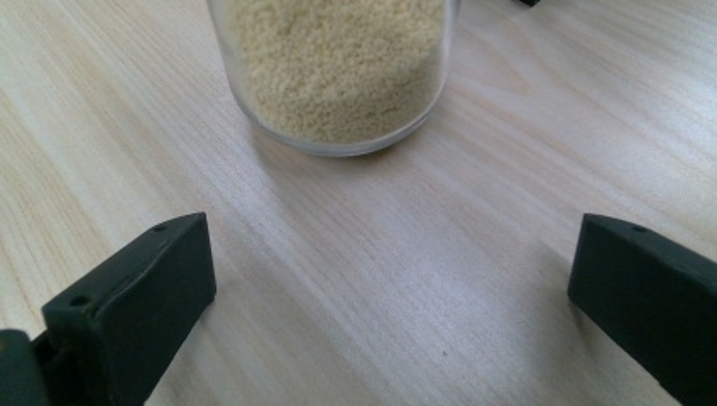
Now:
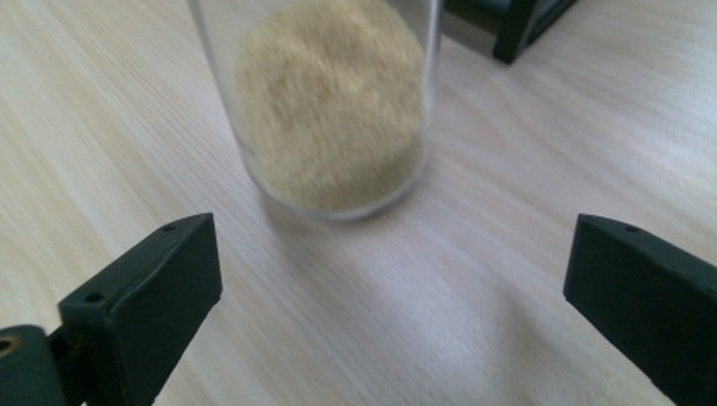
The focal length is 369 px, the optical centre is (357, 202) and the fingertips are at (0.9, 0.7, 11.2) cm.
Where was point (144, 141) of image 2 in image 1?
[117, 71]
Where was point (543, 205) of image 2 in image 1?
[570, 151]
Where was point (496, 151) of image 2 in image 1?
[517, 93]
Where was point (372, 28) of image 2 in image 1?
out of view
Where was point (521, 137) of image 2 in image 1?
[545, 80]
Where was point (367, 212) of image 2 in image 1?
[372, 149]
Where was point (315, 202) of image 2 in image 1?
[313, 125]
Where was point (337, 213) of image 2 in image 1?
[338, 146]
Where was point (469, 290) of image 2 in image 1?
[487, 239]
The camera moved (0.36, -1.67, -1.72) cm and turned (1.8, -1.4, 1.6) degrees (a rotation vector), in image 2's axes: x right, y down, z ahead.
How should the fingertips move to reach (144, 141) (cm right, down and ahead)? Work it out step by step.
In image 1: (117, 71)
Lens distortion: small
Corrected for the turn = (117, 71) rotated by (-1.8, 1.4, -1.6) degrees = (129, 92)
Shift in y = 92 - 141 = -49 px
Pixels from centre = 92 - 202 = -110 px
Depth = (focal length * move down - pixels from centre * move ahead) / shift = (369 * (-1.67) - (-110) * (-1.72)) / (-49) = (-616.23 - 189.2) / (-49) = -805.43 / (-49) = 16.4 cm
Right of the camera: about -9.6 cm
Down from the camera: about -2.8 cm
From the fingertips = (right, down, depth) - fingertips = (-9.6, -2.8, 16.4) - (0.9, 0.7, 11.2) = (-10.5, -3.5, 5.2) cm
If I closed now, would that point be between the fingertips? no
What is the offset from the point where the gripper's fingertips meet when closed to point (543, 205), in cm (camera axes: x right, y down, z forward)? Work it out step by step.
In image 1: (570, 151)
Lens distortion: small
Corrected for the turn = (570, 151) rotated by (-1.8, 1.4, -1.6) degrees = (580, 156)
Shift in y = 156 - 205 = -49 px
Pixels from centre = 156 - 202 = -46 px
Depth = (focal length * move down - pixels from centre * move ahead) / shift = (369 * (-1.67) - (-46) * (-1.72)) / (-49) = (-616.23 - 79.12) / (-49) = -695.35 / (-49) = 14.2 cm
Right of the camera = (x - centre x) * depth / focal length = (543 - 357) * 14.2 / 369 = 7.2 cm
Down from the camera = (y - centre y) * depth / focal length = (205 - 202) * 14.2 / 369 = 0.1 cm
From the fingertips = (right, down, depth) - fingertips = (7.2, 0.1, 14.2) - (0.9, 0.7, 11.2) = (6.3, -0.6, 3.0) cm
If I closed now, would that point be between the fingertips? no
